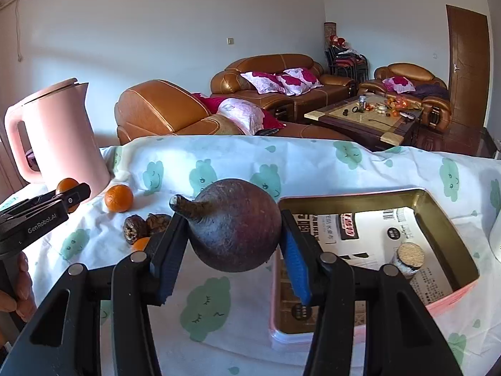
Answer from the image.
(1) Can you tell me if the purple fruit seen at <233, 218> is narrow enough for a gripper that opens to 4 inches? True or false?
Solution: True.
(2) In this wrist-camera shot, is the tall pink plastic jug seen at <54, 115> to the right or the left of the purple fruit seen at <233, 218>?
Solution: left
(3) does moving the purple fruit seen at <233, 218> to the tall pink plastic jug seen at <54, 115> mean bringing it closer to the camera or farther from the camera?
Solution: farther
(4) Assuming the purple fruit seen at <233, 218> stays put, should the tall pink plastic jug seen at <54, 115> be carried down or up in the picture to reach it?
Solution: down
